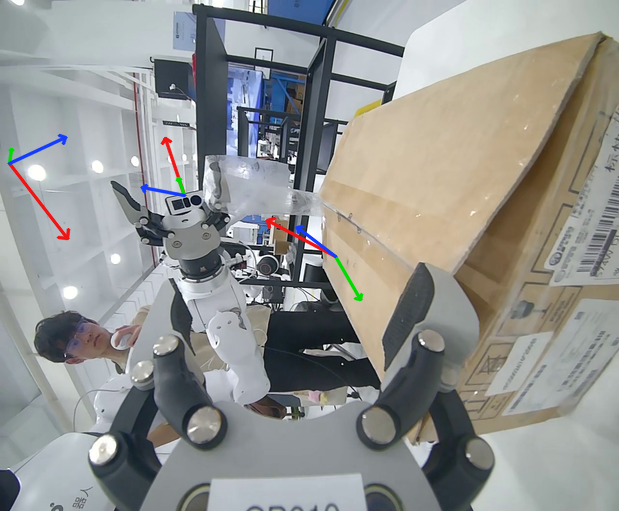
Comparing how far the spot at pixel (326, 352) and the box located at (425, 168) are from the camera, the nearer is the box located at (425, 168).
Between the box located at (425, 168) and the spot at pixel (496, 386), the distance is 0.15 m.
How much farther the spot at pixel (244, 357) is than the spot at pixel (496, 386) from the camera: 0.31 m.
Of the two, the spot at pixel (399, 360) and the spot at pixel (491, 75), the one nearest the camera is the spot at pixel (399, 360).
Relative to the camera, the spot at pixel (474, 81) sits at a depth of 0.12 m.
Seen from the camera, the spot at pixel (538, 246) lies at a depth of 0.10 m.
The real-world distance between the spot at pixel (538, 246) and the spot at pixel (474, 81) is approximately 0.10 m.
